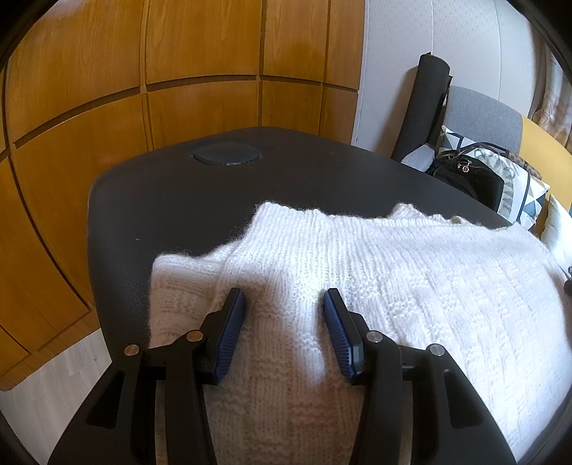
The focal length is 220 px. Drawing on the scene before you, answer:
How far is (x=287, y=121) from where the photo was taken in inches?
30.12

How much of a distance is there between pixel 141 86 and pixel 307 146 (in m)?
0.432

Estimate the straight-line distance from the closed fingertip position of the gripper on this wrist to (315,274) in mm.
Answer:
25

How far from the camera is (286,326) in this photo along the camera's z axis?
0.100 m

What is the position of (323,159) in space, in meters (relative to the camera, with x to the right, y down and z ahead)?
(0.074, -0.141, 0.368)

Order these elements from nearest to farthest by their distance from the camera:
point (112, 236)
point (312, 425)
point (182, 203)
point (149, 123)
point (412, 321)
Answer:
point (312, 425) → point (412, 321) → point (112, 236) → point (182, 203) → point (149, 123)

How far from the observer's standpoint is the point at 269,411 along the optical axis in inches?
2.74

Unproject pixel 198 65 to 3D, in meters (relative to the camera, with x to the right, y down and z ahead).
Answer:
(-0.221, -0.459, 0.419)

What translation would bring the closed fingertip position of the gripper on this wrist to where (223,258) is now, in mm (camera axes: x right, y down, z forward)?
(-37, -23, 6)

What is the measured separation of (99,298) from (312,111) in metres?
0.966

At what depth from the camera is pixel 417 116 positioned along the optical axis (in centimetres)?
72.5

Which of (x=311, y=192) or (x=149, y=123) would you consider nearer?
(x=311, y=192)

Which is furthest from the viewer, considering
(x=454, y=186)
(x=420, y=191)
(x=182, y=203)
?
(x=454, y=186)

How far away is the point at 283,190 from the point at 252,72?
545 mm

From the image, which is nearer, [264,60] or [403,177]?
[403,177]

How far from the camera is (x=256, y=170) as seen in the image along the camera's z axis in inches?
12.60

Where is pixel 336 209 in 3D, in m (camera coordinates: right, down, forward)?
(0.060, -0.033, 0.235)

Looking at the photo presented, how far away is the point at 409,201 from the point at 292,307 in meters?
0.249

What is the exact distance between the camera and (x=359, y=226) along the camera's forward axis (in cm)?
17.7

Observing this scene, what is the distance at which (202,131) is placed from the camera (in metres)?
0.545

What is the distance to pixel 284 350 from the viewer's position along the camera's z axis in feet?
0.299

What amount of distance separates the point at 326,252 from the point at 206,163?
29.0 cm

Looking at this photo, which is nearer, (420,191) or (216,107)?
(420,191)

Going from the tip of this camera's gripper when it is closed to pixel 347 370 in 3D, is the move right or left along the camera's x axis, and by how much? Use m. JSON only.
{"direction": "right", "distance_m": 0.024}

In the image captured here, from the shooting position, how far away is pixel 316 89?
2.557 feet

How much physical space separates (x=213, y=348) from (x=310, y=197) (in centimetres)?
21.3

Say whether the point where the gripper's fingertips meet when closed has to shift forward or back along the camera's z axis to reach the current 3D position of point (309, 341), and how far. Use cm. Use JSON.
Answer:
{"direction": "back", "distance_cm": 3.6}
